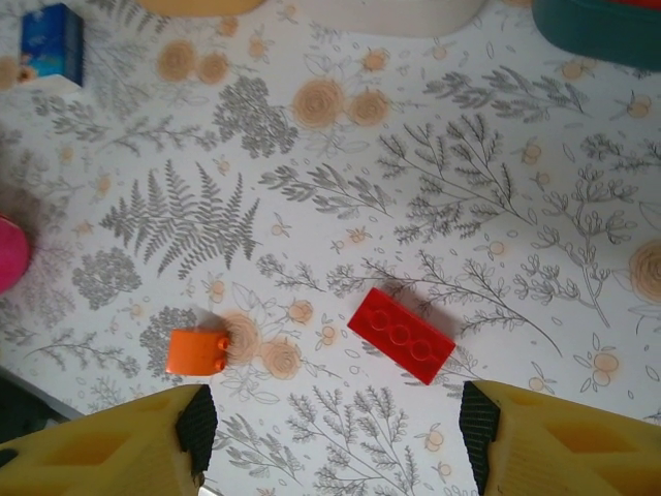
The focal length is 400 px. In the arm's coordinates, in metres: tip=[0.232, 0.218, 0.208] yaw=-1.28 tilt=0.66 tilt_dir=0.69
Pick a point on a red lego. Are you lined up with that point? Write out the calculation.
Red lego: pixel (379, 320)
Going straight down, the gripper lands at: (413, 345)
Offset right in the image ≈ -0.021 m
Offset up in the image ≈ 0.016 m
Image right, in the arm's axes = (cos(yaw), sin(yaw)) = (cos(-1.28), sin(-1.28)) = (0.287, -0.958)
Image up, in the arm's axes = (-sin(yaw), cos(yaw)) = (0.958, 0.287)
Move = offset right * image right + offset up * image up = -0.021 * (0.287, -0.958) + 0.016 * (0.958, 0.287) = (0.009, 0.025) m
New position = tip + move = (0.232, 0.218) + (0.009, 0.025) = (0.241, 0.243) m
Length of the move = sqrt(0.009^2 + 0.025^2) = 0.027 m
Lined up (within 0.02 m)? 0.027 >= 0.02, so no
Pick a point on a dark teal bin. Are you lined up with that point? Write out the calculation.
Dark teal bin: pixel (621, 33)
Going straight down, the gripper lands at: (413, 345)
Offset right in the image ≈ 0.125 m
Offset up in the image ≈ 0.171 m
Image right, in the arm's axes = (cos(yaw), sin(yaw)) = (cos(-1.28), sin(-1.28)) = (0.287, -0.958)
Image up, in the arm's axes = (-sin(yaw), cos(yaw)) = (0.958, 0.287)
Move = offset right * image right + offset up * image up = 0.125 * (0.287, -0.958) + 0.171 * (0.958, 0.287) = (0.200, -0.071) m
New position = tip + move = (0.232, 0.218) + (0.200, -0.071) = (0.432, 0.147) m
Length of the move = sqrt(0.200^2 + (-0.071)^2) = 0.212 m
Lined up (within 0.02 m)? 0.212 >= 0.02, so no
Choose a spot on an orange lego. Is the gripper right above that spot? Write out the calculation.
Orange lego: pixel (198, 350)
Going straight down, the gripper lands at: (413, 345)
Offset right in the image ≈ -0.155 m
Offset up in the image ≈ -0.005 m
Image right, in the arm's axes = (cos(yaw), sin(yaw)) = (cos(-1.28), sin(-1.28)) = (0.287, -0.958)
Image up, in the arm's axes = (-sin(yaw), cos(yaw)) = (0.958, 0.287)
Move = offset right * image right + offset up * image up = -0.155 * (0.287, -0.958) + (-0.005) * (0.958, 0.287) = (-0.049, 0.147) m
New position = tip + move = (0.232, 0.218) + (-0.049, 0.147) = (0.183, 0.365) m
Length of the move = sqrt((-0.049)^2 + 0.147^2) = 0.155 m
Lined up (within 0.02 m)? 0.155 >= 0.02, so no
